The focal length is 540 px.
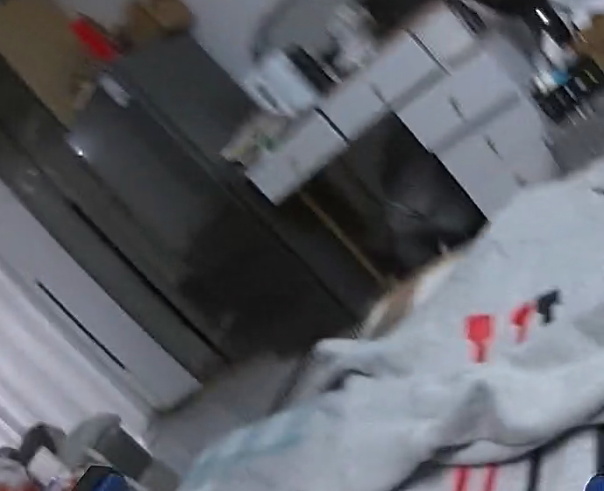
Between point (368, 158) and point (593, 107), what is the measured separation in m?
1.121

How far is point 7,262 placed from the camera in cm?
312.9

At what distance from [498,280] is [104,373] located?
3.206 m

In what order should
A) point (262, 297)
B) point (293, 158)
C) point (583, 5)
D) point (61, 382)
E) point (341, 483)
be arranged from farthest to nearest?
1. point (61, 382)
2. point (262, 297)
3. point (293, 158)
4. point (583, 5)
5. point (341, 483)

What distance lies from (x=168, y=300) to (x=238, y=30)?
133.6cm

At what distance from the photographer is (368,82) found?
58.61 inches

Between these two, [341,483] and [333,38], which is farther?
[333,38]

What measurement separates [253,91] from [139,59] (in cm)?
60.9

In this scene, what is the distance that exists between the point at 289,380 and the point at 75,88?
5.440ft

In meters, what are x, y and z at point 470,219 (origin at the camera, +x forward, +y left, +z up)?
(1.663, -0.531, 0.089)

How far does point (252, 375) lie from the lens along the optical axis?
7.999 feet

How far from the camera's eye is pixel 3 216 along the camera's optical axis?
2.892 meters

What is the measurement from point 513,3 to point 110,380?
9.895 feet

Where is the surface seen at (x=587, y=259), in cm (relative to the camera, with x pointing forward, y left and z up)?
(34.7, -20.2, -0.5)

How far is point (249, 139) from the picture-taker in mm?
1818

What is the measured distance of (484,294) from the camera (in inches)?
16.98

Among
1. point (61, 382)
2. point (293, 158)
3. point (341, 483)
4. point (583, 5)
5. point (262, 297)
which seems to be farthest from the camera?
point (61, 382)

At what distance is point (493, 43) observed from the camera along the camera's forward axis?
137.7cm

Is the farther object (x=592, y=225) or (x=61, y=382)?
(x=61, y=382)

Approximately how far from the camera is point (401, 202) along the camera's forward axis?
5.837ft

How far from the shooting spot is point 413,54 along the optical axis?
1.394 metres

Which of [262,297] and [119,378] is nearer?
[262,297]

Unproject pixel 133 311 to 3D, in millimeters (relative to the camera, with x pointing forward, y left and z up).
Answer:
(2786, 905, -334)
